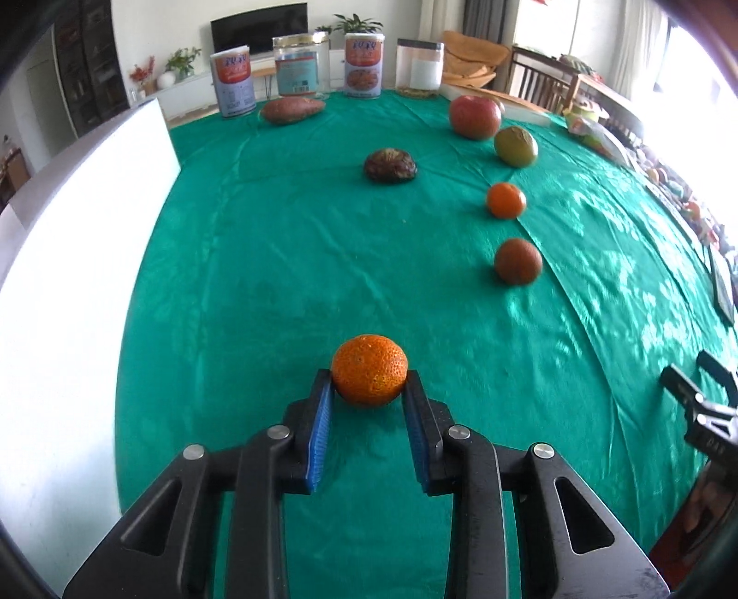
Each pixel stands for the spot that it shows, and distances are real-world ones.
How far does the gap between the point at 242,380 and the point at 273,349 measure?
0.078ft

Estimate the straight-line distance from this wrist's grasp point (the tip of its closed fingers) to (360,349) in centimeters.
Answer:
2.6

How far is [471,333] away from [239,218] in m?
0.186

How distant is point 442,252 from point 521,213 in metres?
0.087

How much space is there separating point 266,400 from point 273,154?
0.251 metres

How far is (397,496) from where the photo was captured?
0.104m

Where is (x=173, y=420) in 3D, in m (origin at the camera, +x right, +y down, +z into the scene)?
(-0.101, 0.060, 0.116)

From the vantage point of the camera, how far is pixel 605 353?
0.141 m

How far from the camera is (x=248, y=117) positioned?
1.123 feet

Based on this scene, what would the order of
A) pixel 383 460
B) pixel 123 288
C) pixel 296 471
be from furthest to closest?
1. pixel 123 288
2. pixel 383 460
3. pixel 296 471

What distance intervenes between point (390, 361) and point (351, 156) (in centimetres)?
22.6

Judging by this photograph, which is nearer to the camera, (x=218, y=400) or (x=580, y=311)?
(x=218, y=400)

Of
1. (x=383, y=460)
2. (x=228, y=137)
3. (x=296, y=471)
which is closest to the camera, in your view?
(x=296, y=471)

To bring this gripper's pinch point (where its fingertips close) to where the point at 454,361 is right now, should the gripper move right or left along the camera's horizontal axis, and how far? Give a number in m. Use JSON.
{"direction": "right", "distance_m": 0.046}

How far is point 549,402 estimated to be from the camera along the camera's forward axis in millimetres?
126

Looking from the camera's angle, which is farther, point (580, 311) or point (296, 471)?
point (580, 311)

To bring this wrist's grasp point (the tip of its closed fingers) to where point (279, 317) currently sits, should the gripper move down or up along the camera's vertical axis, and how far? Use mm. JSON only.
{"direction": "up", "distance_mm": 28}

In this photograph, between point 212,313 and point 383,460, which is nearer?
point 383,460

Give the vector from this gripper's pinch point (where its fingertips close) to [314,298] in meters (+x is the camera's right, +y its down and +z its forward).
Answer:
(-0.029, -0.039, 0.030)

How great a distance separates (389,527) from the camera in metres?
0.096

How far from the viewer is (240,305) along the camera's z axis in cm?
15.6

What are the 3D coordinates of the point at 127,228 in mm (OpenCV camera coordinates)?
(-184, -60, 158)

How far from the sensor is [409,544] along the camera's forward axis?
0.091 m

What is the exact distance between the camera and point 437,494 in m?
0.064

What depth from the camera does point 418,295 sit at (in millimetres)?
164

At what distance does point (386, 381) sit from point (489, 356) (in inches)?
2.76

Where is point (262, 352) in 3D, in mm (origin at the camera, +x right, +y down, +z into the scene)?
(-54, 24, 141)
